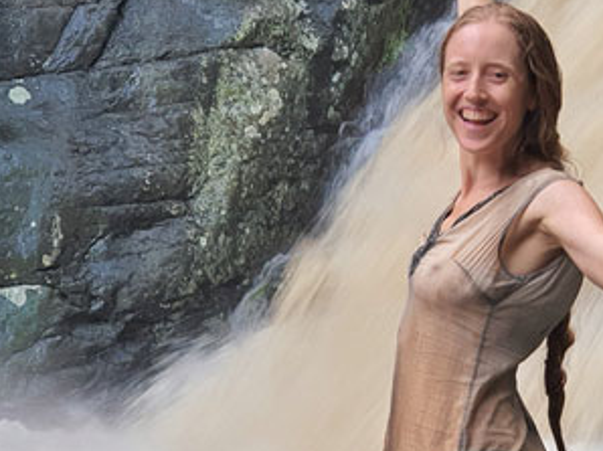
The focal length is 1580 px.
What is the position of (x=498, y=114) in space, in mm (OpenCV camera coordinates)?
(322, -182, 2557)

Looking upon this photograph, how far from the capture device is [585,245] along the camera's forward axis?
234cm

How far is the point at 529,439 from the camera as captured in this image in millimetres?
2534

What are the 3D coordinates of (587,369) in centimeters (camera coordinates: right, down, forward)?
(108, 54, 588)

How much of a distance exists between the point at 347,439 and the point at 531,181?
394 cm

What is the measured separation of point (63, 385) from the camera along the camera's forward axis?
7.63 metres

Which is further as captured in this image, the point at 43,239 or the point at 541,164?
the point at 43,239

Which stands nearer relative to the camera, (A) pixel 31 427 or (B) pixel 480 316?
(B) pixel 480 316

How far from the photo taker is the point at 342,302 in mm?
7333

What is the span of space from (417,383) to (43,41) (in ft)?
17.4

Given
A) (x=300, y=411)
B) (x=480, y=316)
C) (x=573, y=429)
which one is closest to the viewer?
(x=480, y=316)

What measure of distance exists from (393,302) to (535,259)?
4.51 m

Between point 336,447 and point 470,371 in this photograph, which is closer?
point 470,371

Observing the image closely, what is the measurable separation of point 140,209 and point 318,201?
0.93 meters

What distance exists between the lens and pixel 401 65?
815 cm

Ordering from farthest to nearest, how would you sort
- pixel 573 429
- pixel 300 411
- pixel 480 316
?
pixel 300 411 > pixel 573 429 > pixel 480 316

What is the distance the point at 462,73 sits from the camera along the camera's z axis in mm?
2580

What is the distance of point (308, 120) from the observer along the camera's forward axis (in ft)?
26.3

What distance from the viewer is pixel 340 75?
8068 millimetres

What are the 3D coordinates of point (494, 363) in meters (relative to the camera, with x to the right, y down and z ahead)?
(0.31, 0.22, 2.51)

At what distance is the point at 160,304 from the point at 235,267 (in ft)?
1.39

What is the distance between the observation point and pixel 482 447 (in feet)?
8.19

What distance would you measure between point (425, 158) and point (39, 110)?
6.06ft
